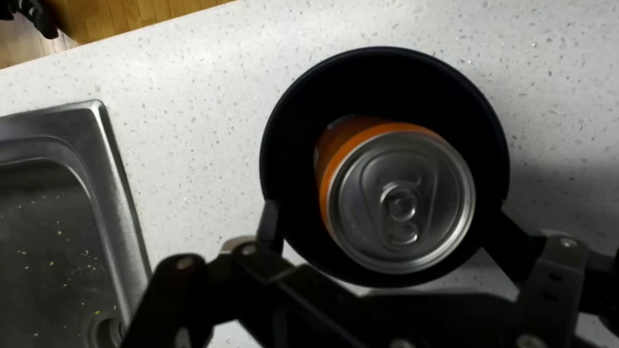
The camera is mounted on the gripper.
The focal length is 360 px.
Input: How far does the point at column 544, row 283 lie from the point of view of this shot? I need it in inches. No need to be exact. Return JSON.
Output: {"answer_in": 4}
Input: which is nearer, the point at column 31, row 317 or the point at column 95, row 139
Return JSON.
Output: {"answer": "point at column 95, row 139"}
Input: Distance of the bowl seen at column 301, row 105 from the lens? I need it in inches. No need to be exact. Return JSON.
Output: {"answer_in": 7}
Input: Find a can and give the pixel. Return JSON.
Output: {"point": [399, 203]}
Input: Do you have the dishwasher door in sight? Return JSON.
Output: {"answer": false}
